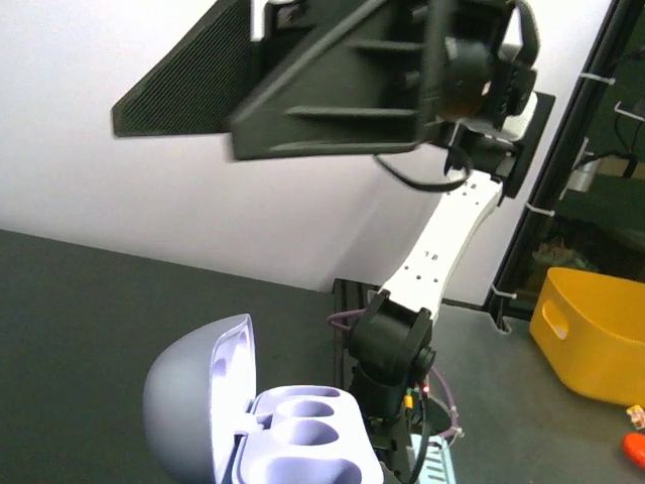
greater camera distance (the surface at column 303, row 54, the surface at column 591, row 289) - the surface at column 591, row 289
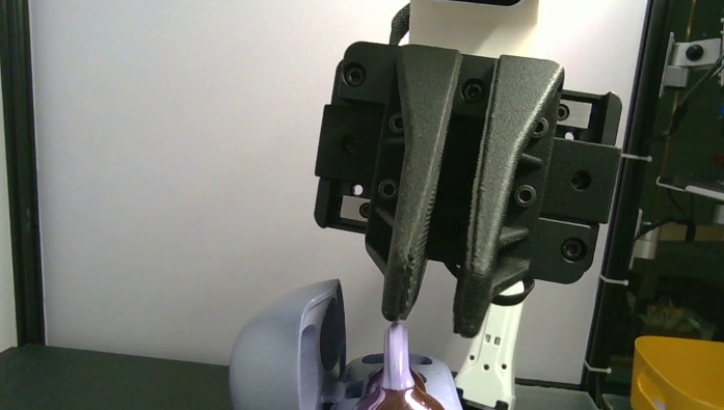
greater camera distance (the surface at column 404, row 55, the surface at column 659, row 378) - the surface at column 659, row 378
